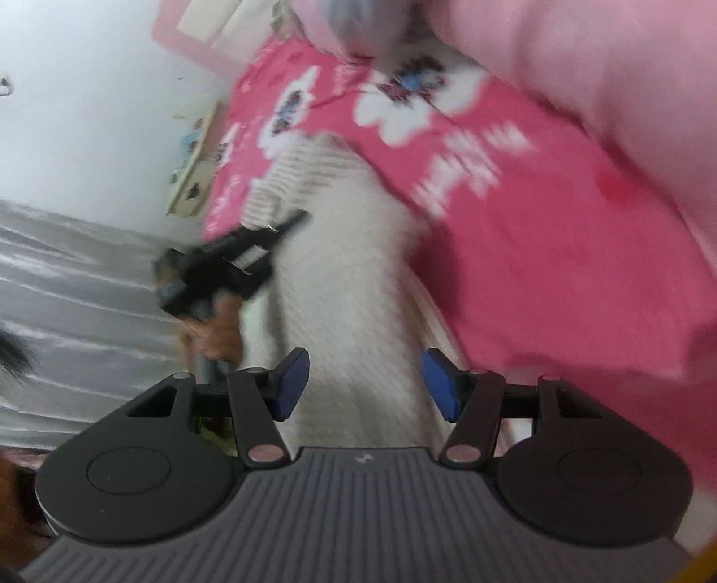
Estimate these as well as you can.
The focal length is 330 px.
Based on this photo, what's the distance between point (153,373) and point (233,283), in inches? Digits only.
51.2
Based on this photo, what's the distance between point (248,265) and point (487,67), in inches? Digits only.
10.9
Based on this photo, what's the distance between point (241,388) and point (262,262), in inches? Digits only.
9.9
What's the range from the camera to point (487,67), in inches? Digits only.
7.7
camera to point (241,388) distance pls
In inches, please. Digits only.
3.4
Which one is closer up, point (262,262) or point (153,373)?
point (262,262)
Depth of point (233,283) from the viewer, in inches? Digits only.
12.1
